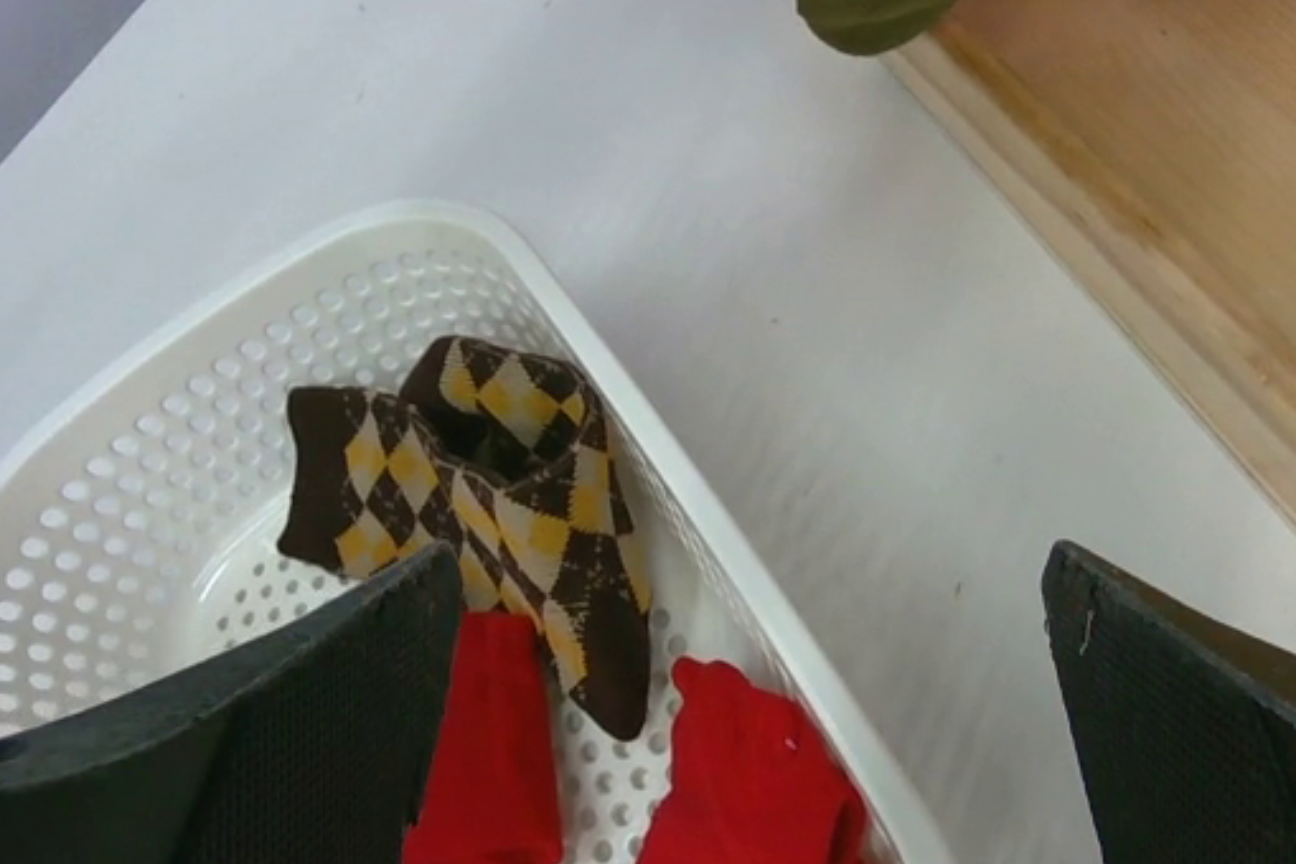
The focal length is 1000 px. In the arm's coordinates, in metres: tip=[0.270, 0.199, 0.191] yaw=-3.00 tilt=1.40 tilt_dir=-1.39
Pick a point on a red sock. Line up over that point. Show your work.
Red sock: pixel (491, 816)
Spot straight below the gripper: (865, 716)
Gap right in the image ≈ -0.119 m
Gap up in the image ≈ -0.008 m
Image right, in the arm's axes = (cos(yaw), sin(yaw)) = (cos(-3.00), sin(-3.00)) = (-0.990, -0.141)
Image up, in the arm's axes = (-sin(yaw), cos(yaw)) = (0.141, -0.990)
Move = gap right × image right + gap up × image up = -0.119 × (-0.990, -0.141) + (-0.008) × (0.141, -0.990) = (0.117, 0.025) m
Target = tip + move = (0.270, 0.199) + (0.117, 0.025) = (0.387, 0.224) m
Distance to move = √(0.117² + 0.025²) = 0.120 m
Lined up to begin with (within 0.02 m)? 0.120 ≥ 0.02, so no
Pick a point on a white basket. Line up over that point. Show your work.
White basket: pixel (113, 557)
Spot straight below the gripper: (865, 716)
Gap right in the image ≈ -0.295 m
Gap up in the image ≈ 0.094 m
Image right, in the arm's axes = (cos(yaw), sin(yaw)) = (cos(-3.00), sin(-3.00)) = (-0.990, -0.141)
Image up, in the arm's axes = (-sin(yaw), cos(yaw)) = (0.141, -0.990)
Move = gap right × image right + gap up × image up = -0.295 × (-0.990, -0.141) + 0.094 × (0.141, -0.990) = (0.305, -0.051) m
Target = tip + move = (0.270, 0.199) + (0.305, -0.051) = (0.575, 0.148) m
Distance to move = √(0.305² + (-0.051)²) = 0.309 m
Lined up to begin with (within 0.02 m)? 0.309 ≥ 0.02, so no
